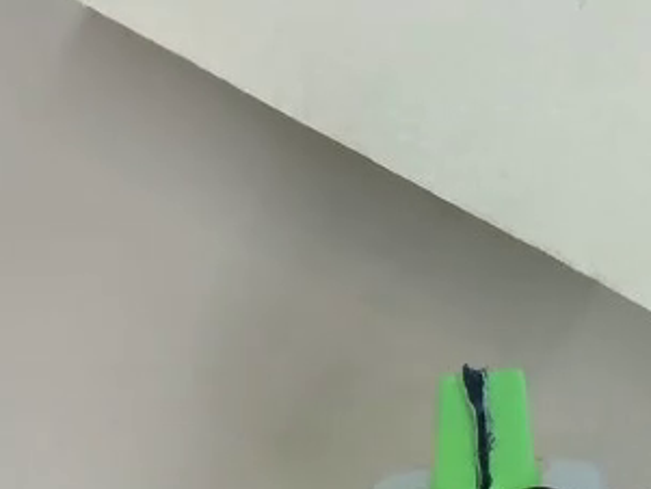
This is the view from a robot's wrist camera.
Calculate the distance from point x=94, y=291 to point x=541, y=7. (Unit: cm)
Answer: Around 24.8 centimeters.
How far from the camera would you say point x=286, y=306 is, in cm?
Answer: About 36.9 centimeters.
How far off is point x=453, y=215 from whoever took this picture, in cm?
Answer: Depth: 35.8 centimeters.
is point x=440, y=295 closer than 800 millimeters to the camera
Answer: Yes
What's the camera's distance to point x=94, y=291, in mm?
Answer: 374 millimeters or so.
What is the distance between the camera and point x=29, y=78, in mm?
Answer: Close to 359 millimeters.
